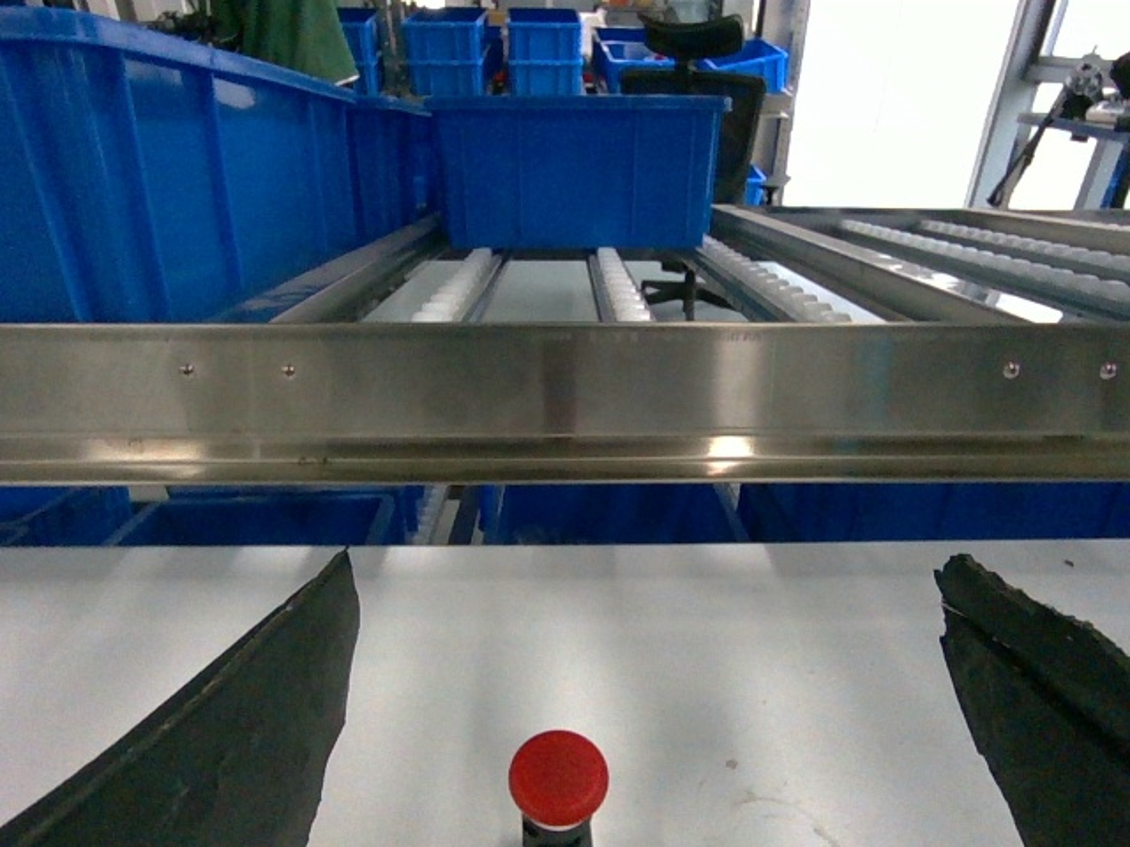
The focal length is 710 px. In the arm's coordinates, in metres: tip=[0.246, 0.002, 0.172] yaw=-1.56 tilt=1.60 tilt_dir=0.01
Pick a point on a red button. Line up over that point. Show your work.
Red button: pixel (560, 777)
Going straight down, the gripper lands: below the picture
Offset right in the picture ≈ -0.018 m
Offset up in the picture ≈ 0.096 m
Picture right, in the arm's axes = (cos(yaw), sin(yaw)) = (cos(-1.56), sin(-1.56)) = (0.011, -1.000)
Picture up, in the arm's axes = (-sin(yaw), cos(yaw)) = (1.000, 0.011)
Move = offset right × picture right + offset up × picture up = -0.018 × (0.011, -1.000) + 0.096 × (1.000, 0.011) = (0.096, 0.019) m
Target = tip + move = (0.246, 0.002) + (0.096, 0.019) = (0.342, 0.021) m
Length of the move = √(0.096² + 0.019²) = 0.098 m
Already lined up (within 0.02 m)? 0.098 ≥ 0.02, so no
